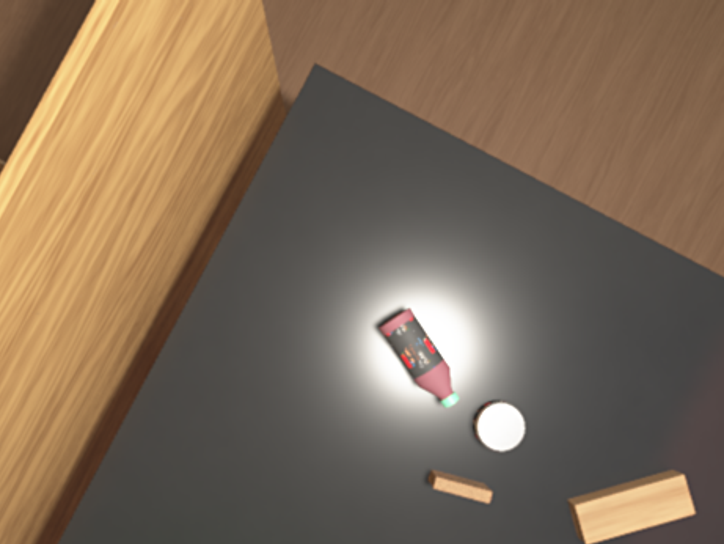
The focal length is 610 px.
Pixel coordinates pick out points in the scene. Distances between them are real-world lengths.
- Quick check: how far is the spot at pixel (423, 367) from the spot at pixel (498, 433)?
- 17.7 cm
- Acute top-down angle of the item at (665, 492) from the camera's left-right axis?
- 16°
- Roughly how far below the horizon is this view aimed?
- 84°
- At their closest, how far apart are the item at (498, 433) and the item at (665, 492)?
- 13.8 cm
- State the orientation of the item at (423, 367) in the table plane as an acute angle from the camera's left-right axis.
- 56°
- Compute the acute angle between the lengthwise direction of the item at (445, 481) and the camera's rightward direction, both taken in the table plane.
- 15°
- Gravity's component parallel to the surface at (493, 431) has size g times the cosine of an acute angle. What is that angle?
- 90°
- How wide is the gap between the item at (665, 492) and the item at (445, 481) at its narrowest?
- 14.8 cm
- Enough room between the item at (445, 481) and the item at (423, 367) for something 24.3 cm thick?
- nope
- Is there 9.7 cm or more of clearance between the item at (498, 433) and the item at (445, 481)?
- nope
